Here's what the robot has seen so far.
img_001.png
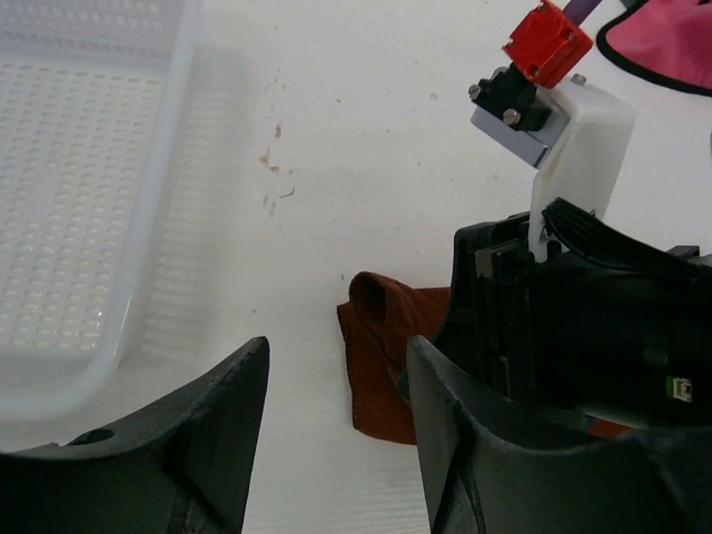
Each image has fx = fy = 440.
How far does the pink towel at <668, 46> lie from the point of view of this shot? About 18.2 inches.
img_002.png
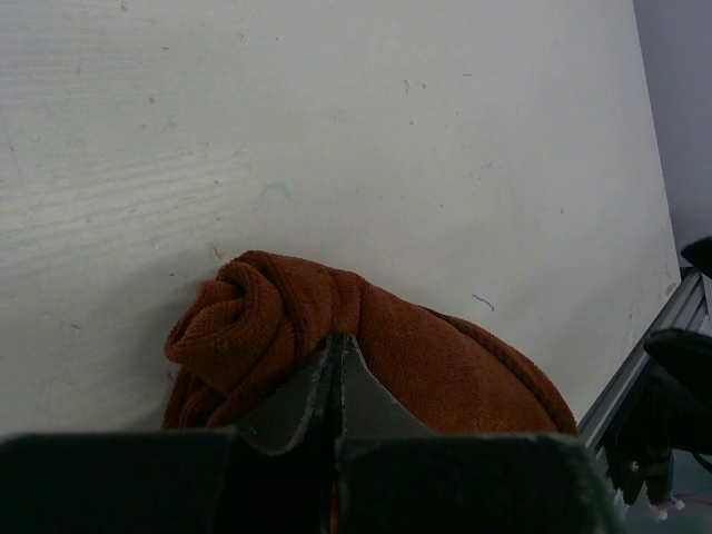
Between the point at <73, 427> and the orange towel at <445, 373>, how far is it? About 4.7 inches.
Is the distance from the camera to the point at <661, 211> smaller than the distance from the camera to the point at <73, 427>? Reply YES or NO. NO.
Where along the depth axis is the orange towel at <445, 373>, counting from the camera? About 6.2 inches.
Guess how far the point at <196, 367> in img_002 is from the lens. About 4.6 inches.
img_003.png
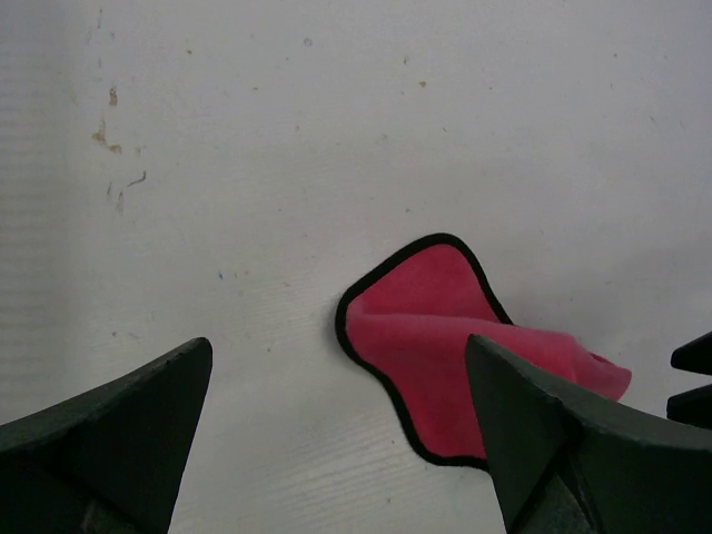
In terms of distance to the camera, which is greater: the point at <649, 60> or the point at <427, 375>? The point at <649, 60>.
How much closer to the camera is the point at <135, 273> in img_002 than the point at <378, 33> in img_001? 12.5 inches.
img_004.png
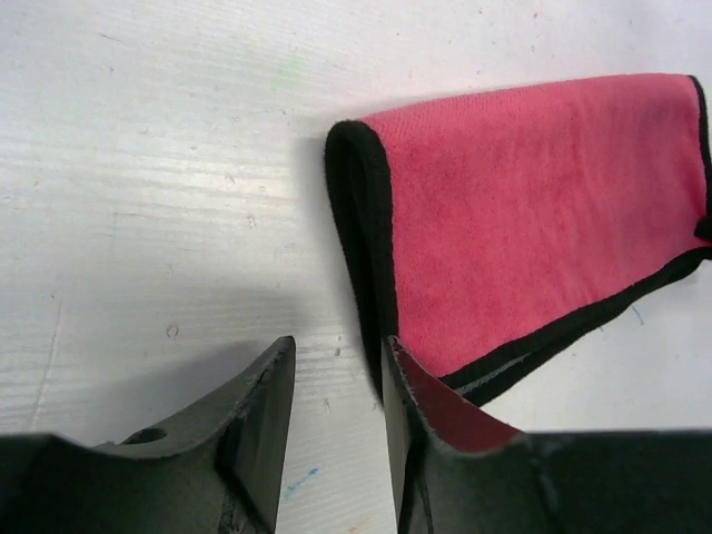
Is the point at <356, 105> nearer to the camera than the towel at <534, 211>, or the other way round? The point at <356, 105>.
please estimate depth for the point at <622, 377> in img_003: About 12.7 inches.
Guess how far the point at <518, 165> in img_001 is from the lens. About 16.7 inches.
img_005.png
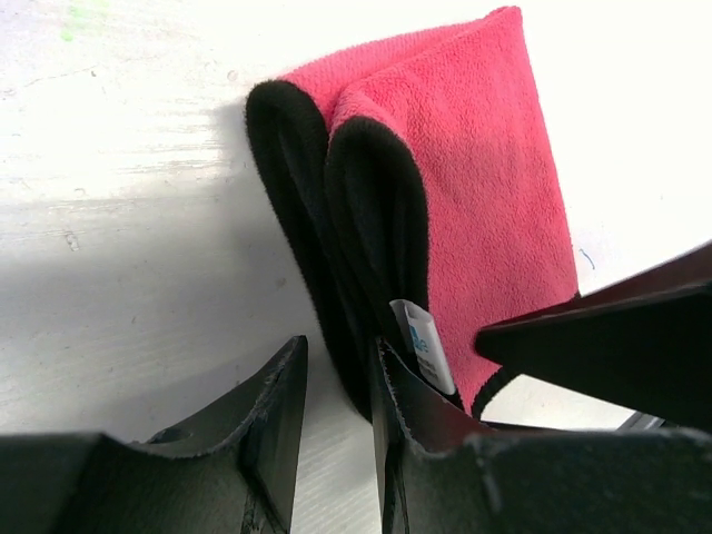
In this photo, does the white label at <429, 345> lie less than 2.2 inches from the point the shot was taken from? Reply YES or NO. NO.
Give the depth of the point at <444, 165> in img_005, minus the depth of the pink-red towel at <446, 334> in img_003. -5.2 inches.
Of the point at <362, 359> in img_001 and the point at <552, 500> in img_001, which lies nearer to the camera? The point at <552, 500> in img_001.
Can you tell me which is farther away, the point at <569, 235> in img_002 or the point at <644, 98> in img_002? The point at <644, 98> in img_002.
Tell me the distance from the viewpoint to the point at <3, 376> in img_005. About 4.0 inches.
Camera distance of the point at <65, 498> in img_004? About 1.4 inches.
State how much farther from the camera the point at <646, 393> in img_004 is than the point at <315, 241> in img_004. About 5.5 inches.
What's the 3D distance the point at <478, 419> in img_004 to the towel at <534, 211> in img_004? About 6.9 inches.
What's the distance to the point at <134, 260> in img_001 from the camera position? About 9.7 inches.
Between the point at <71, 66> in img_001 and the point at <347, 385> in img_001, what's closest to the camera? The point at <347, 385> in img_001.
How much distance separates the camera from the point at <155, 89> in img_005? About 4.7 inches.
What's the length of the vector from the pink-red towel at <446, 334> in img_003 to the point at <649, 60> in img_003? About 17.0 inches.
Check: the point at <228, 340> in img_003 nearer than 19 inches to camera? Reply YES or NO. YES.
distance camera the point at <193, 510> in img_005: About 2.0 inches.
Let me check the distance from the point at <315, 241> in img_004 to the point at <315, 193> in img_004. About 0.8 inches.
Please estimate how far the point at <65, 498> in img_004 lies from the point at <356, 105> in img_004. About 6.7 inches.
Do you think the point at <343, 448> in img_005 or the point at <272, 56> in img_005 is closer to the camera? The point at <272, 56> in img_005.
